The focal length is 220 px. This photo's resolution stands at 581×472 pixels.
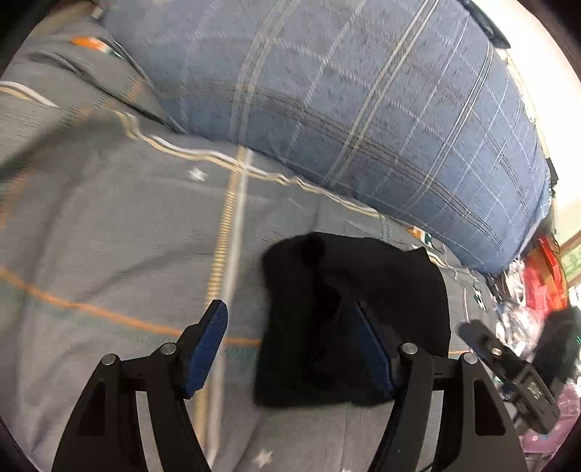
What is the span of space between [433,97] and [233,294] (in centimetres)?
37.4

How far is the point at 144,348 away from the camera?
0.413 ft

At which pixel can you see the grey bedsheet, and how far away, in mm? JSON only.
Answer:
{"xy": [109, 236], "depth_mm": 151}

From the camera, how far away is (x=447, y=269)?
37.9 centimetres

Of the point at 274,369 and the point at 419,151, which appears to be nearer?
the point at 274,369

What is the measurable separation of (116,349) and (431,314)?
0.280 meters

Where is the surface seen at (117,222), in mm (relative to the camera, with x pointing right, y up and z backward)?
(-154, 21, -160)

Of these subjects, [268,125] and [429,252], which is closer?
[268,125]

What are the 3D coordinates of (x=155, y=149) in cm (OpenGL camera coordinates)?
(-15.7, 11.4, -21.7)

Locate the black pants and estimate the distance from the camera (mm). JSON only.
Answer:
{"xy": [393, 281], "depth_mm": 195}

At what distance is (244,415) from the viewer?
0.424 feet

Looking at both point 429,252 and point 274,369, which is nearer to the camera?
point 274,369

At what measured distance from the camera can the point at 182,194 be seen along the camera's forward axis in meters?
0.208

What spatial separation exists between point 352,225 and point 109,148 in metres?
0.321

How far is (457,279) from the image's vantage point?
1.253ft

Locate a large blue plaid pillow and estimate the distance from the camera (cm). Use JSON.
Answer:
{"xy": [363, 109], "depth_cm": 25.0}

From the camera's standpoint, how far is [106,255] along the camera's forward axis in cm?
14.2

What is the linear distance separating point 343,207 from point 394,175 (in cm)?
10.8

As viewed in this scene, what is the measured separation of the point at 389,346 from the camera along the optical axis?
0.242 ft

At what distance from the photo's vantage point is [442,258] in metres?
0.405
